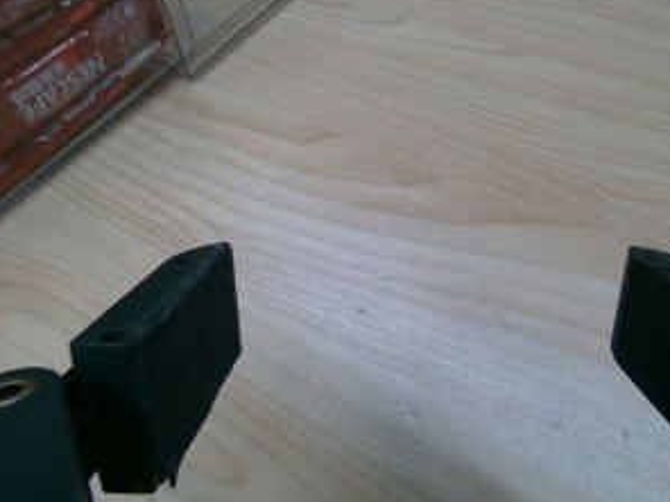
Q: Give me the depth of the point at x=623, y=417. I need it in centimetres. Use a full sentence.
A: The camera's distance to the point at x=623, y=417 comes out to 13.6 centimeters.
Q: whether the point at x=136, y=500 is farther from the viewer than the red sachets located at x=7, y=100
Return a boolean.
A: false
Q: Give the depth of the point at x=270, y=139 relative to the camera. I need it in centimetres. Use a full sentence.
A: The picture puts the point at x=270, y=139 at a depth of 21.4 centimeters.
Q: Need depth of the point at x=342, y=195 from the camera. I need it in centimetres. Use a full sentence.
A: From where the picture was taken, the point at x=342, y=195 is about 19.3 centimeters away.
